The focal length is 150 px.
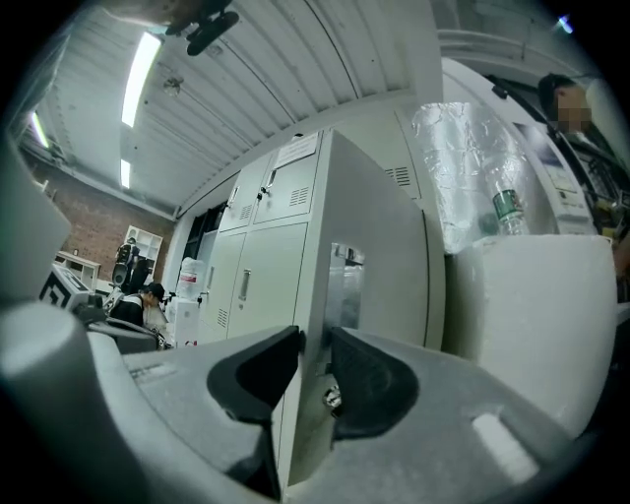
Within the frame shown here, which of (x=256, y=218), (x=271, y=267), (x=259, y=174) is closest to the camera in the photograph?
(x=271, y=267)

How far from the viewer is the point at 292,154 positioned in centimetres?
56.4

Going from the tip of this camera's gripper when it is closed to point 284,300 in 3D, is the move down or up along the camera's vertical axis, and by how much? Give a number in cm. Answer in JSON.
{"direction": "down", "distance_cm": 7.2}

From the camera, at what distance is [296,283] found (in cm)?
37.8

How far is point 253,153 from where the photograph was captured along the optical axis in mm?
1708

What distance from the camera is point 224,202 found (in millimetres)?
2697

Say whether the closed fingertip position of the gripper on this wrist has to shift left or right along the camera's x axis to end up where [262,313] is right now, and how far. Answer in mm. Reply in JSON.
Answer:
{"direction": "left", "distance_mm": 149}

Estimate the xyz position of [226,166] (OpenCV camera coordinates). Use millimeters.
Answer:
(-1491, -1474, 2079)

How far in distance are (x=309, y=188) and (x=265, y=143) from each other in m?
1.80

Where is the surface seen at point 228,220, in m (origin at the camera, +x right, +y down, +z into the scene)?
(-0.435, -0.171, 0.677)

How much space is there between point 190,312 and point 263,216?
165.4 centimetres

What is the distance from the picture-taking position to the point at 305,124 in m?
1.29

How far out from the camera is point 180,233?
300.6cm

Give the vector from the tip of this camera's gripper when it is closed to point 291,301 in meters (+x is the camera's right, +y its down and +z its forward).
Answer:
(-0.053, 0.071, 0.264)

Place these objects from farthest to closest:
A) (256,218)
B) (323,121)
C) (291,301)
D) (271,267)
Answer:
1. (323,121)
2. (256,218)
3. (271,267)
4. (291,301)

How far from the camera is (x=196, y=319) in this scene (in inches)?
53.92

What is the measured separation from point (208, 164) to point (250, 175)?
2274mm

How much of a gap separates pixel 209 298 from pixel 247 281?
12.03 inches

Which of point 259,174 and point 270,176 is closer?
point 270,176

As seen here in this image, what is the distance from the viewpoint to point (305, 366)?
9.9 cm

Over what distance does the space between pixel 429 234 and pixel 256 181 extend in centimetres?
71.9

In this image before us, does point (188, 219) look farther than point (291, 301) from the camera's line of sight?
Yes

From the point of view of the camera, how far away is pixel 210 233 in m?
2.70

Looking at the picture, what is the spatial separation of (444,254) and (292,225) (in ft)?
1.27

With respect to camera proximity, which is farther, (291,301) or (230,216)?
(230,216)

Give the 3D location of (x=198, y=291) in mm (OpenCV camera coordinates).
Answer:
(-1379, 449, 1460)

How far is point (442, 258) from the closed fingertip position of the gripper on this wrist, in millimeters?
282
